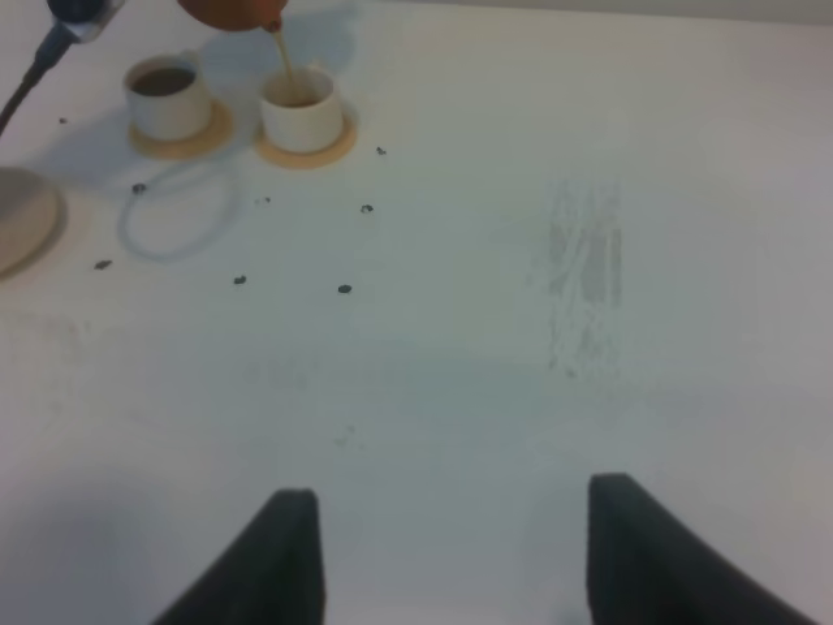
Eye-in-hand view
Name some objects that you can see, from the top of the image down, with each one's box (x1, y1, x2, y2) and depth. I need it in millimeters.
1. white cup: [124, 51, 212, 142]; 544 mm
2. white cup: [260, 66, 344, 154]; 523 mm
3. round wooden coaster: [129, 100, 234, 160]; 574 mm
4. round wooden coaster: [255, 116, 357, 169]; 558 mm

